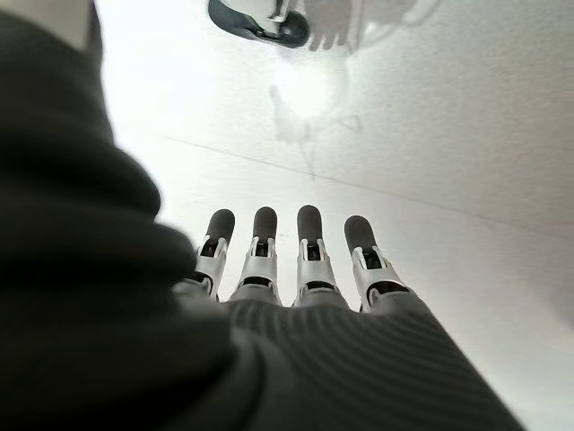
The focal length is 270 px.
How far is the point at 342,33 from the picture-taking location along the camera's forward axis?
0.464 metres

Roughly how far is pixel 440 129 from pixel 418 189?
128 millimetres

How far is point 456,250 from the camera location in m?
0.634

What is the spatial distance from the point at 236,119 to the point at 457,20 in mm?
407

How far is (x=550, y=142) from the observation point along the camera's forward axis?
457 mm

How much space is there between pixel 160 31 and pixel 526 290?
3.268ft

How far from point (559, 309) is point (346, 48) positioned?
79.4 cm

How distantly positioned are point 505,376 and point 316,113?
0.966m

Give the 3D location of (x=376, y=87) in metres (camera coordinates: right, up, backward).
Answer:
(0.211, 0.244, -0.496)

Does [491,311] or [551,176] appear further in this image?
[491,311]

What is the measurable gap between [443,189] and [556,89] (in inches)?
9.05

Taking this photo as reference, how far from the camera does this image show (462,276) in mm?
664

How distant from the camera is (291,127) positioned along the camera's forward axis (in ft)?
1.835

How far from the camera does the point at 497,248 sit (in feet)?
1.970

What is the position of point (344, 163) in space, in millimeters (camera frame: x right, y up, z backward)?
(177, 118, -578)

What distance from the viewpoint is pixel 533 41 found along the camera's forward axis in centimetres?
38.6

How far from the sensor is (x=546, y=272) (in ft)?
1.942

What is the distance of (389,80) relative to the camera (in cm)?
48.6

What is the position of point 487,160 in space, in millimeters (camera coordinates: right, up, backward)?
(438, 113, -515)

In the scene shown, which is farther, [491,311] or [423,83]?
[491,311]
